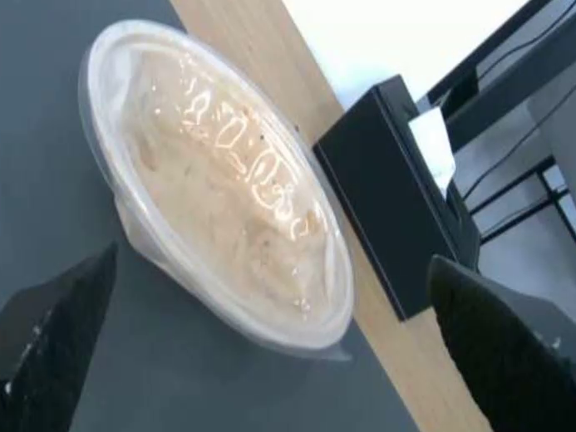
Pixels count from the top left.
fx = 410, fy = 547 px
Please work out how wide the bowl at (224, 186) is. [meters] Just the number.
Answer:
0.148
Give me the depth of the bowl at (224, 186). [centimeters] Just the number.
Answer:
30.2
